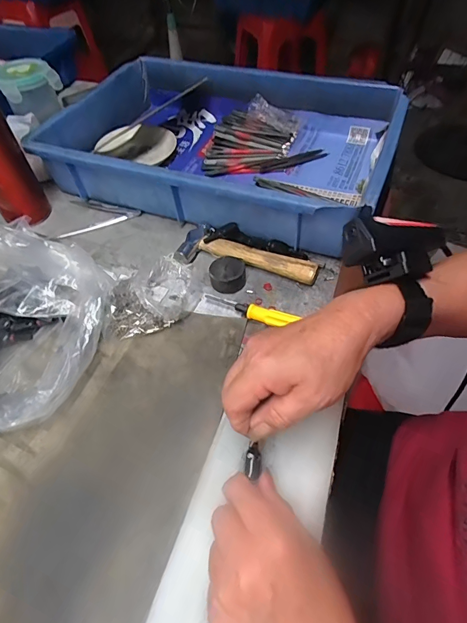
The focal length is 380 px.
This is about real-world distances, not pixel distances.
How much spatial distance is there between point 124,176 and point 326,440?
36.2 centimetres

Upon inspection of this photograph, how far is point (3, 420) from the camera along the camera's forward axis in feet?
0.972

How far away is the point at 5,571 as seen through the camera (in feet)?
0.863

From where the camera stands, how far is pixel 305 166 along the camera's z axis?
54.3 centimetres

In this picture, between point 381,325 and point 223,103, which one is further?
point 223,103

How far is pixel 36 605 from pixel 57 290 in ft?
0.873

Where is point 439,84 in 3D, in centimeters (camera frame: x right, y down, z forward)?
(116.0, -128.0, 214.4)

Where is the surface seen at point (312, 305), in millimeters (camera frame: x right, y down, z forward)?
(82, -6, 392)

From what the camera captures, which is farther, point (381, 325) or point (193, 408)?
point (193, 408)

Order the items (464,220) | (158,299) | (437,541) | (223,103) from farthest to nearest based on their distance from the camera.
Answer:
(464,220), (223,103), (158,299), (437,541)

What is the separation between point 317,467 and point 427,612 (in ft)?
0.339

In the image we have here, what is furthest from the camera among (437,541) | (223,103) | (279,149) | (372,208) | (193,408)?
(223,103)

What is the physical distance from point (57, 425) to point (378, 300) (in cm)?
28.0

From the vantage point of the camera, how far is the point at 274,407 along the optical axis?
24.7 centimetres

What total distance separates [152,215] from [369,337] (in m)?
0.343

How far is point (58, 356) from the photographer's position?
33.7 cm

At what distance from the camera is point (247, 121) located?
22.91 inches

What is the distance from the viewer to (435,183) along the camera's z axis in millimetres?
1560

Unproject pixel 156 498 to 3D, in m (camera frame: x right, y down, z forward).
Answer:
(-0.059, 0.143, 0.291)

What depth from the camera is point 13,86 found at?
53.2cm

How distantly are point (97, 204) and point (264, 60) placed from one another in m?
1.595

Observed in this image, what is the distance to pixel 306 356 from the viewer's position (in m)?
0.234

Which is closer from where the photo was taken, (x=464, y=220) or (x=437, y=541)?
(x=437, y=541)
